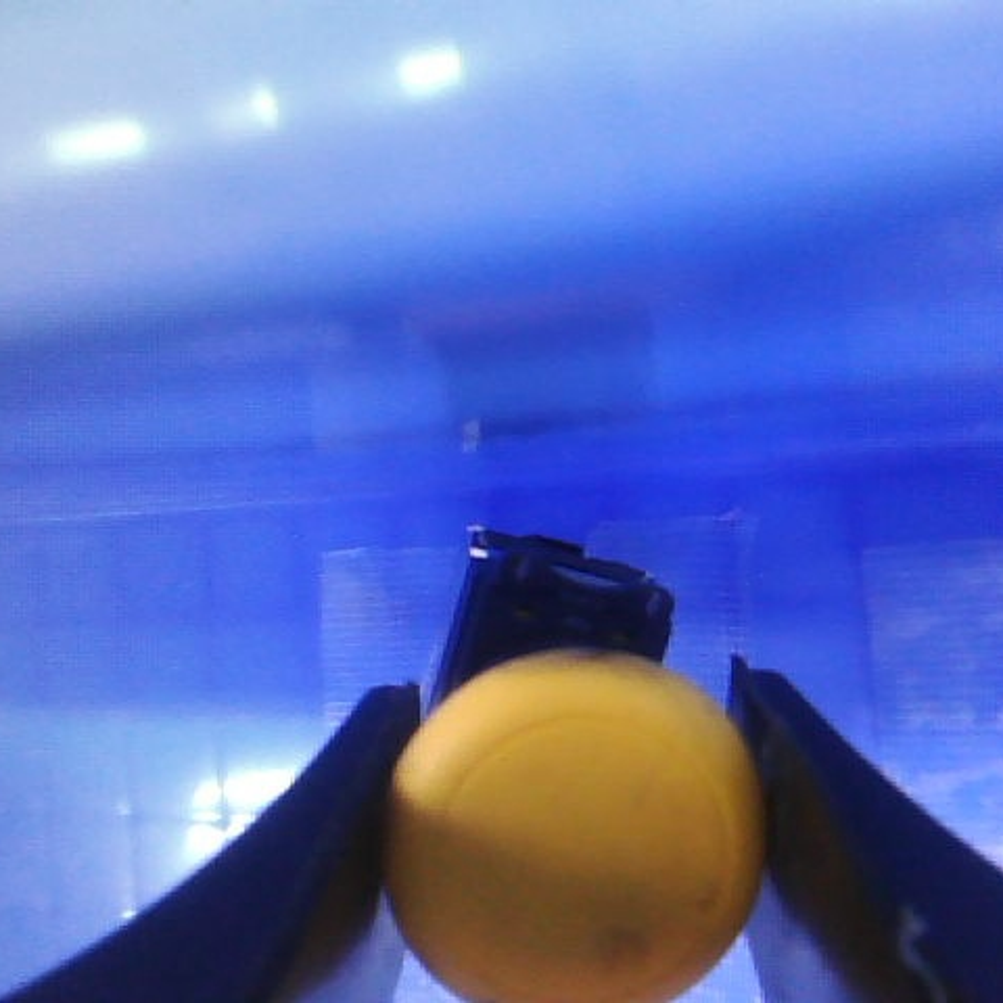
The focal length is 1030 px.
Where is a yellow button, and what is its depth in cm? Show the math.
Location: (577, 822)
Edge pixels: (391, 827), (761, 827)
Apparent size = 761 - 391 = 370 px
Actual size: about 3.4 cm
Depth = focal length * actual size / apparent size = 1030 * 3.4 / 370 = 9.5 cm
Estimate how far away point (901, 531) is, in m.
0.172
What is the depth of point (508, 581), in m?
0.132
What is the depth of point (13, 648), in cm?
22.9
